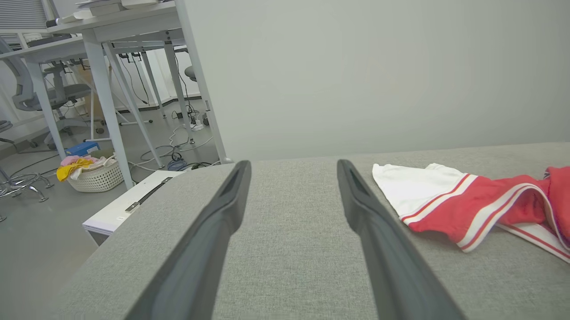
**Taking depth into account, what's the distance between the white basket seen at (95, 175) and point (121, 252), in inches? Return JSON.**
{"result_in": 42.8}

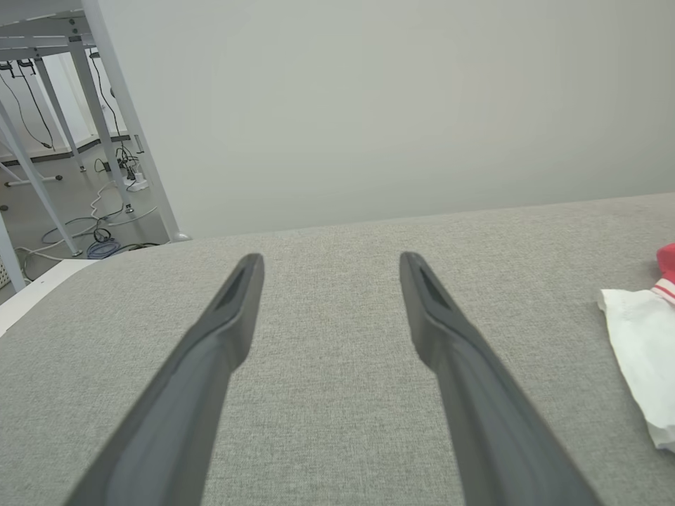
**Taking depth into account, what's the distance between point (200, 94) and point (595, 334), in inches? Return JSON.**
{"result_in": 24.1}

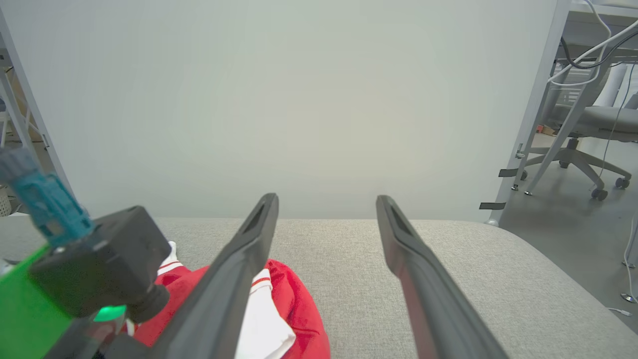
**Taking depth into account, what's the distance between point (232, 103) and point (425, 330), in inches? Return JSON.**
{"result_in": 22.6}

